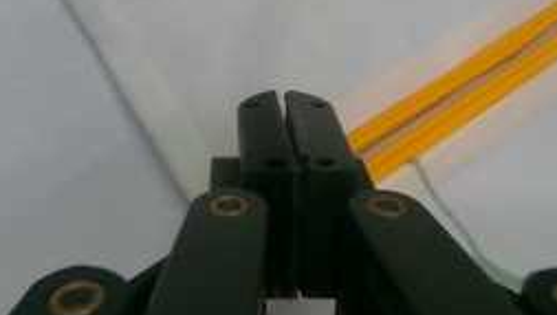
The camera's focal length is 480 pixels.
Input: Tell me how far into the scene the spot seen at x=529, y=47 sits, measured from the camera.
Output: 0.142 metres
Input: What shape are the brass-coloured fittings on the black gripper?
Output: Round rings
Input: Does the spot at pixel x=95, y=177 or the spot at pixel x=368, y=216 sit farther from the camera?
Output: the spot at pixel x=95, y=177
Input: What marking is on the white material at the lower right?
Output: A thin green curved line
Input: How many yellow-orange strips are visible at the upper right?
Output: There are two yellow-orange strips.
